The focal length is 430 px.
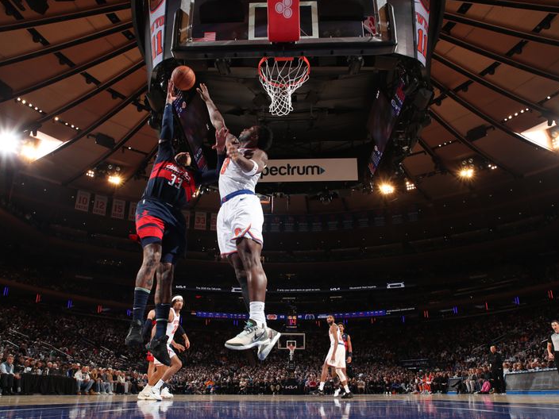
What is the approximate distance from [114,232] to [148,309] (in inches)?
253

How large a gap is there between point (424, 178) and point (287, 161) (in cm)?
1517

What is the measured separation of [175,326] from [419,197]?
75.9ft

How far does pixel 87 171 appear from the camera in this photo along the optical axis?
21.4m

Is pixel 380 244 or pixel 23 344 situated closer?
pixel 23 344

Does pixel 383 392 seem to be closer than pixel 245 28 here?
No

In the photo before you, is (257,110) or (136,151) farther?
(136,151)

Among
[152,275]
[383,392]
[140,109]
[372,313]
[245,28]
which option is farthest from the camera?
[372,313]

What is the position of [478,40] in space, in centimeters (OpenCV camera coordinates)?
(550, -469, 1205)

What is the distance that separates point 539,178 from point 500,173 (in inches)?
111

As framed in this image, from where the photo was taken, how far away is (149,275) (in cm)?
492

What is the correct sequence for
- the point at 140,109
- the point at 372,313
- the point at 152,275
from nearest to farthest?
1. the point at 152,275
2. the point at 140,109
3. the point at 372,313

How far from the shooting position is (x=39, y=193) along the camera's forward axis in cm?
2760

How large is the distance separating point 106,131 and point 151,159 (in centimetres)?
256

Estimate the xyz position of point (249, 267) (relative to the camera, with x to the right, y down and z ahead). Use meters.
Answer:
(-0.30, 0.57, 4.32)

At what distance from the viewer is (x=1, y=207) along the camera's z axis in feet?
79.8

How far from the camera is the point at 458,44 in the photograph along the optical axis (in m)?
11.7

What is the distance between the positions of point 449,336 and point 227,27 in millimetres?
31162

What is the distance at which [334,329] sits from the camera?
38.6ft

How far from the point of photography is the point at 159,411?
4.26 meters

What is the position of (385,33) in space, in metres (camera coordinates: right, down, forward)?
(1.68, -2.79, 6.90)

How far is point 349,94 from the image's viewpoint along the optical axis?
11.1 metres

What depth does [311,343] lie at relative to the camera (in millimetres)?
35281
